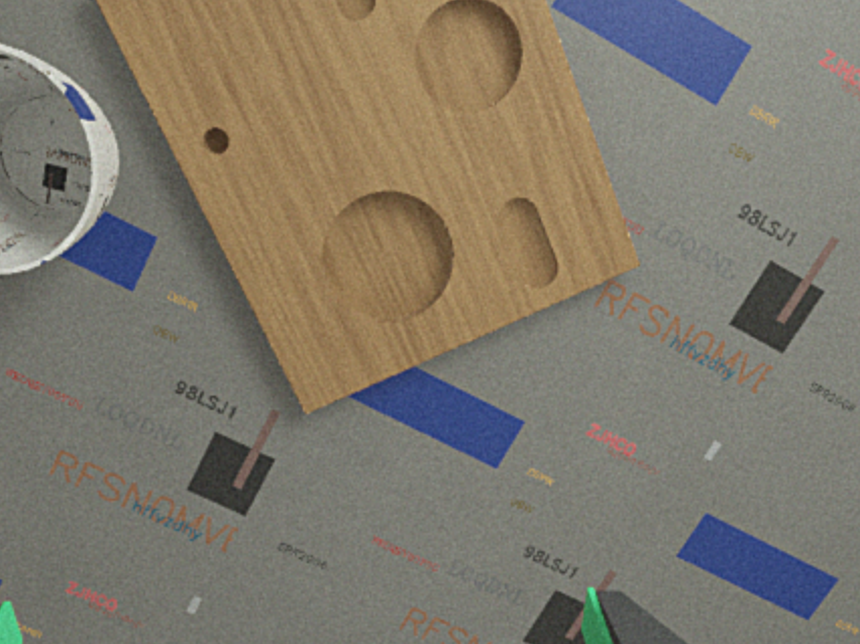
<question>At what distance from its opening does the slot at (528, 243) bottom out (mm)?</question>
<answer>Around 5 millimeters</answer>
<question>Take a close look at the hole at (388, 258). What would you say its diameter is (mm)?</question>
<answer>Around 51 millimeters</answer>
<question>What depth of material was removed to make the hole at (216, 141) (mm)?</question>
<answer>Around 8 millimeters</answer>
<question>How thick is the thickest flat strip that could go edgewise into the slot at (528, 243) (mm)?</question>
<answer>Around 16 millimeters</answer>
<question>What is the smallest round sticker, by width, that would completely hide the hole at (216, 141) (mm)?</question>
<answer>Around 10 millimeters</answer>
